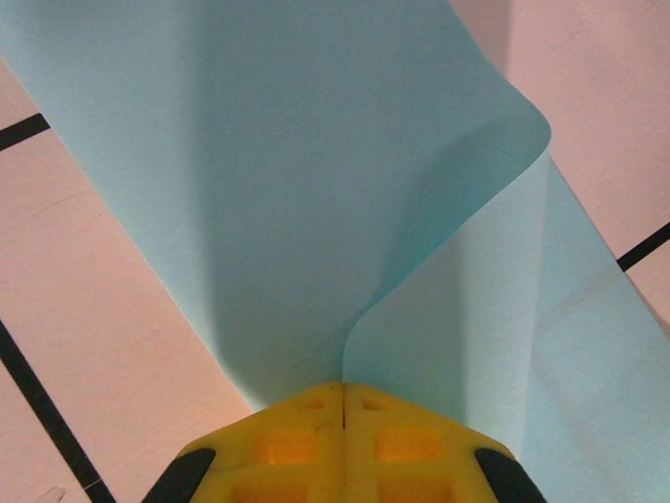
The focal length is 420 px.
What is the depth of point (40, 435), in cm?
8.5
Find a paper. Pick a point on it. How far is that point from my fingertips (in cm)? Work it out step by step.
Where the fingertips would meet: pixel (339, 404), depth ≈ 9.4 cm
Paper: pixel (340, 193), depth ≈ 9.9 cm
Forward = object depth − fingertip depth = 9.9 − 9.4 = 0.5 cm
Right of the fingertips ≈ 0.0 cm
Down from the fingertips ≈ -4.9 cm
Total distance = √(forward² + right² + down²) = √(0.5² + 0.0² + (-4.9)²) = 4.9 cm
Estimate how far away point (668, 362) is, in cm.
11.2
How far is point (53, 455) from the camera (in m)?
0.085
